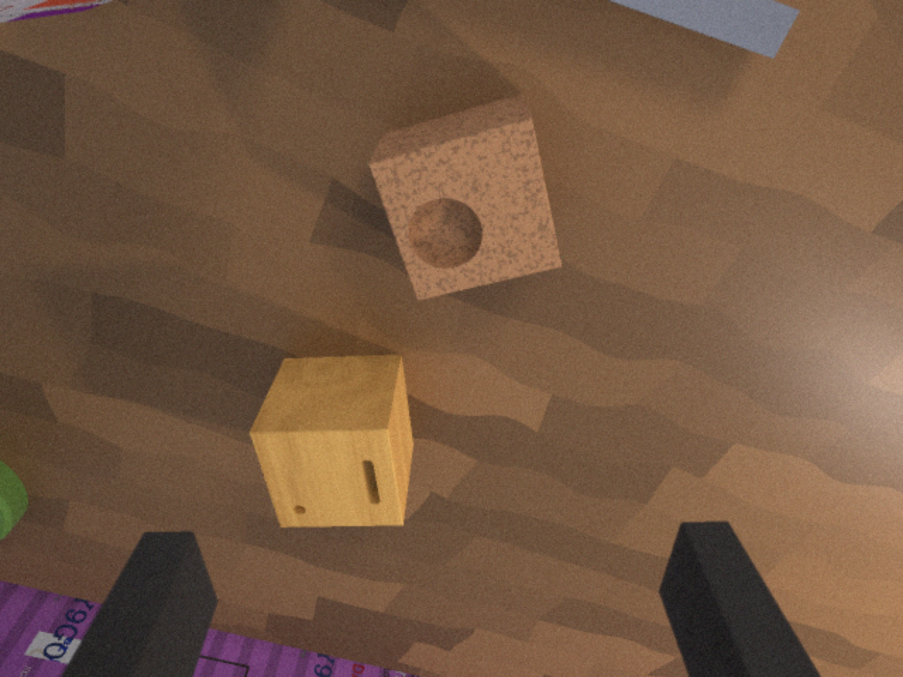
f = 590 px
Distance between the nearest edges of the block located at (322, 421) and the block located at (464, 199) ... 63 mm
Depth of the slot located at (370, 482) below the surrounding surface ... 11 mm
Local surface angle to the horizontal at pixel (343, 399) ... 90 deg
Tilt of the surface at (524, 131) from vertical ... 90 deg
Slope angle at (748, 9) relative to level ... 0 deg
